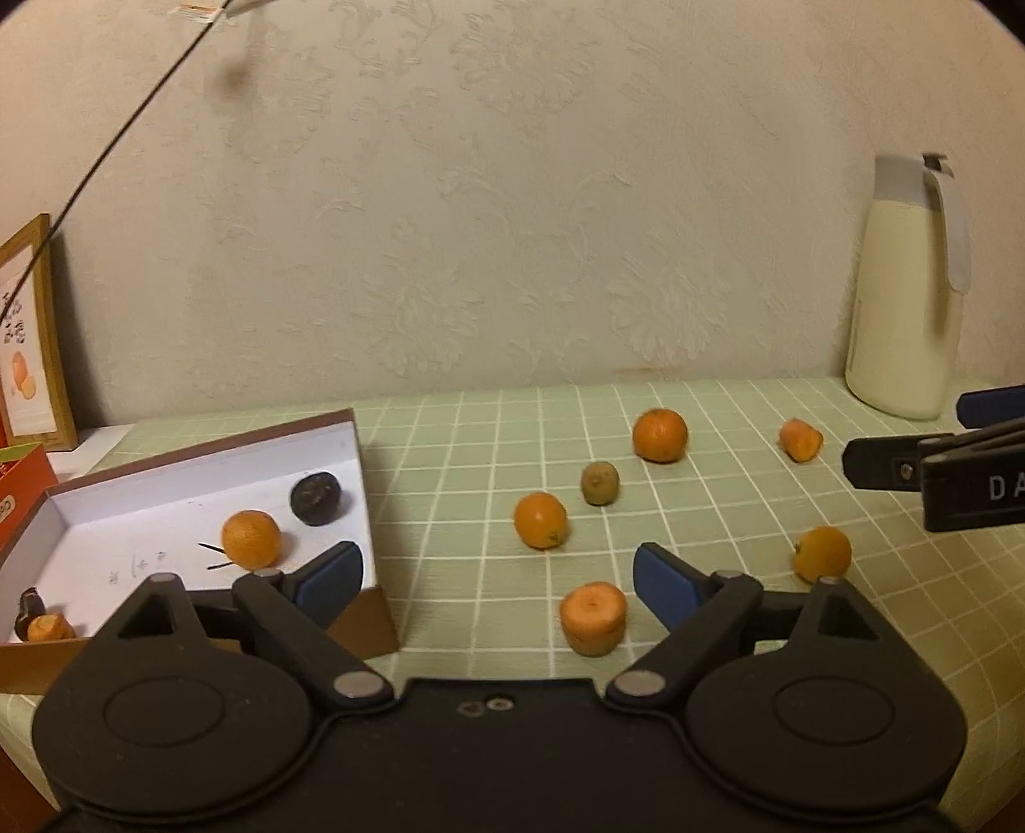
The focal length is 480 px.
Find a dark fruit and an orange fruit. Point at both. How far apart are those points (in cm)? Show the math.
Dark fruit: pixel (314, 498), depth ≈ 29.9 cm
Orange fruit: pixel (539, 516), depth ≈ 26.8 cm
Gap in the image plane ≈ 14.6 cm
Depth gap = 29.9 - 26.8 = 3.1 cm
Total distance = √(gap in the image plane² + depth gap²) = √(14.6² + 3.1²) = 14.9 cm
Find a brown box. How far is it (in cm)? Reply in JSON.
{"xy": [151, 510], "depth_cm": 33.0}
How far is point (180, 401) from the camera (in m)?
0.535
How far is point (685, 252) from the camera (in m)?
0.441
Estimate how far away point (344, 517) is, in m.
0.314
